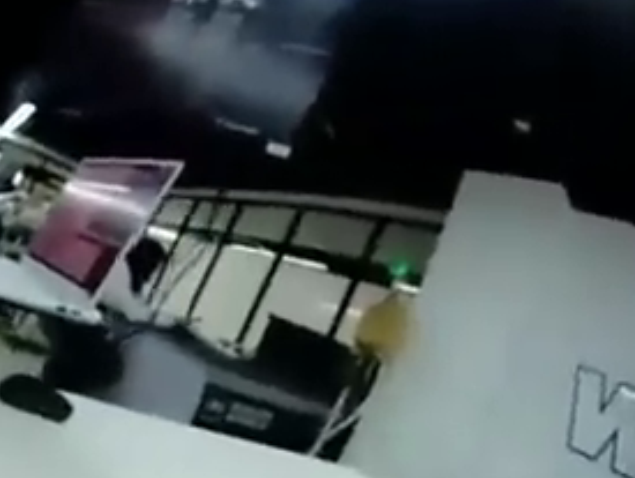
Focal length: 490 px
Depth comparison of the spot at pixel 238,400 and the spot at pixel 266,340: the farther is the spot at pixel 266,340.
Checking the spot at pixel 555,222 against the spot at pixel 541,419, the farther from the camera turns out to be the spot at pixel 555,222.
The photo places the spot at pixel 585,467 at a depth of 7.0 ft.
The distance separating the spot at pixel 333,195 and the spot at pixel 541,419 is roughly 9.1 ft.
The estimated distance from the spot at pixel 266,340 to the spot at pixel 555,222 is 8.0 ft.
In camera coordinates, the spot at pixel 333,195 has a depth of 15.0 ft.
Along the camera's viewing axis, the spot at pixel 299,315 is 14.5 ft out.
